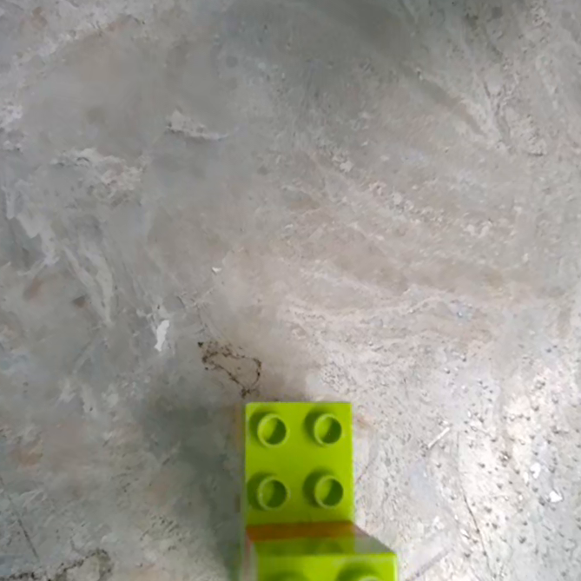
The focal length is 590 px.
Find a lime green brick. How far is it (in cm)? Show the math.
Pixel: (300, 446)
Edges: (244, 464), (353, 462)
Span in the image = sqrt((353 - 244)^2 + (464 - 462)^2) = 109 px
True span ≈ 3.4 cm
Distance from the camera = focal length * true span / span in the image = 590 * 3.4 / 109 = 18.4 cm
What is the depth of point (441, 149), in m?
0.255
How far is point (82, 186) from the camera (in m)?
0.230
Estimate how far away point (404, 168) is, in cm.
25.1
